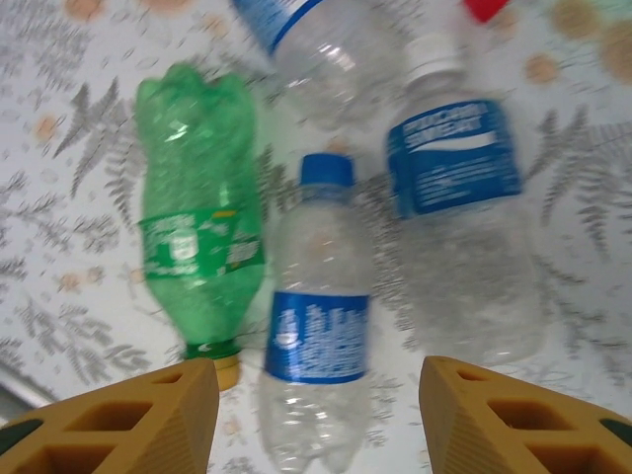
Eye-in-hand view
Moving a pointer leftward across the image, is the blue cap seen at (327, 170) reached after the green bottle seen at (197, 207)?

No

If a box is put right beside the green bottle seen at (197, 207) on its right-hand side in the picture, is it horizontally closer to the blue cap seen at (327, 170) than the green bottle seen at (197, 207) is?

Yes

